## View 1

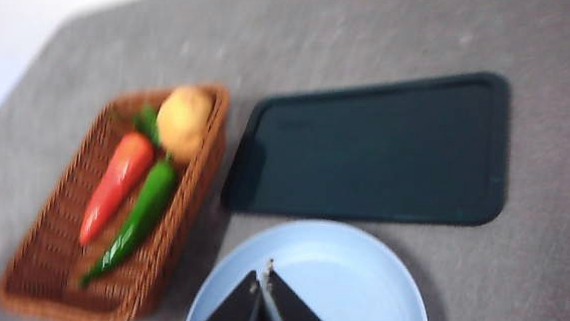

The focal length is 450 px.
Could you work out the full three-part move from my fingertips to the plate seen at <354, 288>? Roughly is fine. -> Right: 0.08 m, down: 0.13 m and forward: 0.20 m.
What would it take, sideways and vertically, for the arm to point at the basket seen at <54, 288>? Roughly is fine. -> Left: 0.21 m and down: 0.18 m.
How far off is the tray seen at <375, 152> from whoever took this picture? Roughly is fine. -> 0.43 m.
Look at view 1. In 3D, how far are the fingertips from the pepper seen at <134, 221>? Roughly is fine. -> 0.35 m.
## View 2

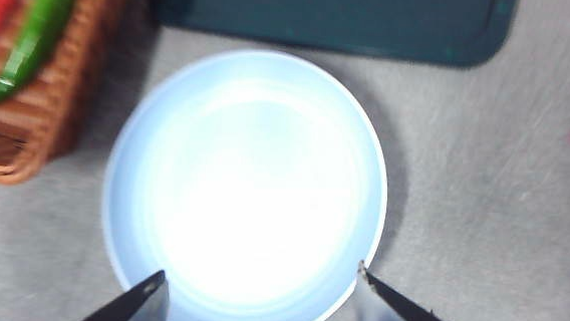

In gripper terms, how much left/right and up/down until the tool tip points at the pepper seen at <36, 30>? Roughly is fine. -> Left: 0.17 m and up: 0.06 m.
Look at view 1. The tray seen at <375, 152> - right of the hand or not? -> Yes.
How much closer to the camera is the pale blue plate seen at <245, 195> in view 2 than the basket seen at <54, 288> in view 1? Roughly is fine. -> 0.14 m.
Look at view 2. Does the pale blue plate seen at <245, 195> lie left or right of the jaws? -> Left.
